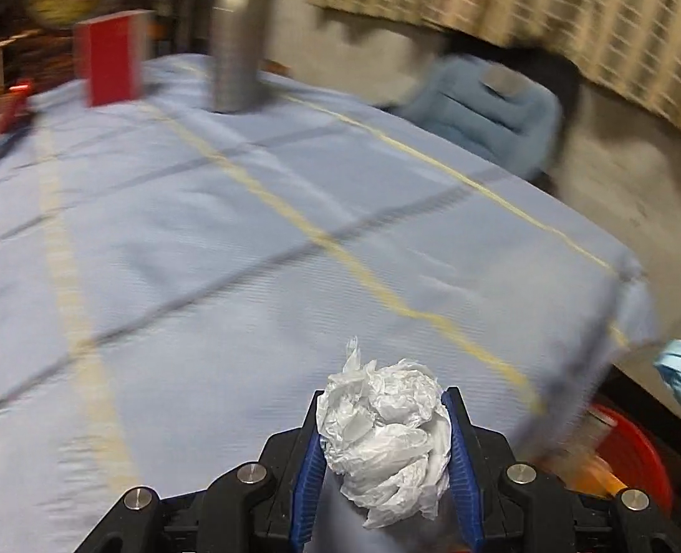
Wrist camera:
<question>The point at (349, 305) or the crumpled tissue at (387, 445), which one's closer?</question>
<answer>The crumpled tissue at (387, 445)</answer>
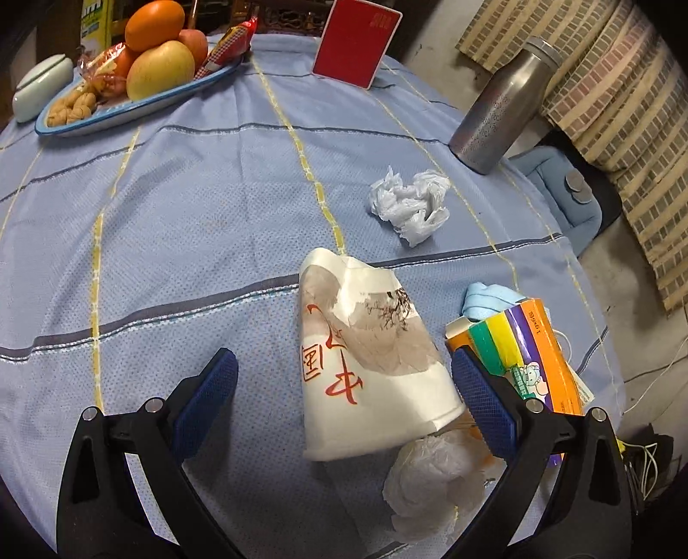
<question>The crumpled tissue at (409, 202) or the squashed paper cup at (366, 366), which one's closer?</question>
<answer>The squashed paper cup</answer>
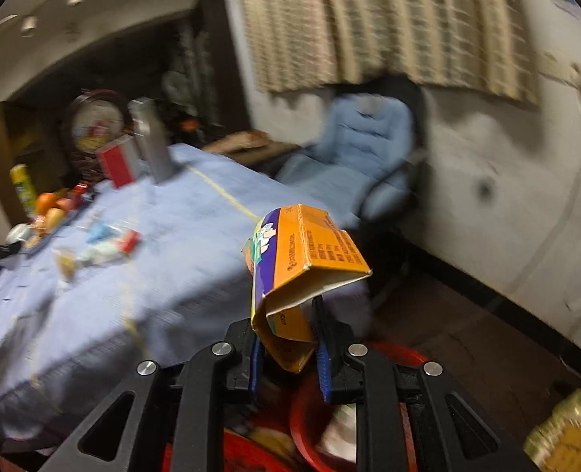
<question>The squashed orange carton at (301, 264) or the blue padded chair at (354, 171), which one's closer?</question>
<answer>The squashed orange carton</answer>
